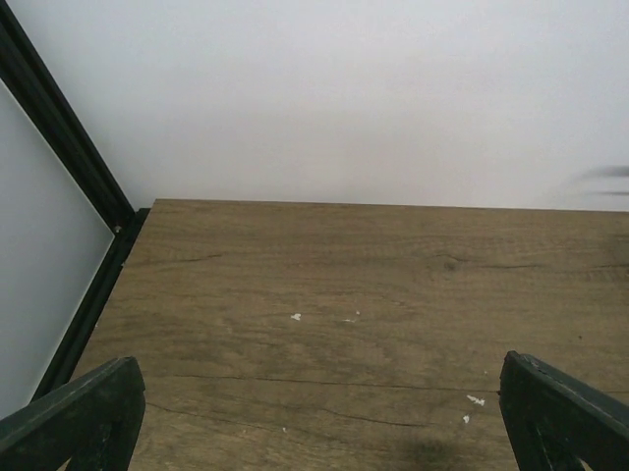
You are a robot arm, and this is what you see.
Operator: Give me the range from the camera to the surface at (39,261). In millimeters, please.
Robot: 414mm
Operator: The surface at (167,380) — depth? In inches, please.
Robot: 14.3in
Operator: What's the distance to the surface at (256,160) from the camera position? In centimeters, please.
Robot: 45.5cm
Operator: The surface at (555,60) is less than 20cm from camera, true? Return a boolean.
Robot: false
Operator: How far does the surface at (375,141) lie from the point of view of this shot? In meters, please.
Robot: 0.420m
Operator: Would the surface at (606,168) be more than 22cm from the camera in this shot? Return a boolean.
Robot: true
